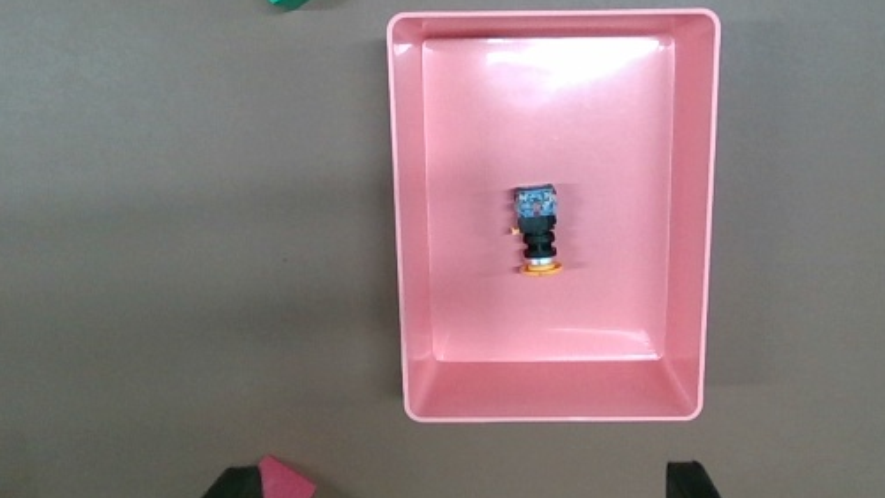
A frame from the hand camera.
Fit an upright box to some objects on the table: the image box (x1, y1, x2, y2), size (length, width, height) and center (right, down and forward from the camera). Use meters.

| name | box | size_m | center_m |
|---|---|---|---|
| pink plastic tray | [389, 9, 719, 422] | [0.325, 0.247, 0.086] | [0.090, -0.027, 0.569] |

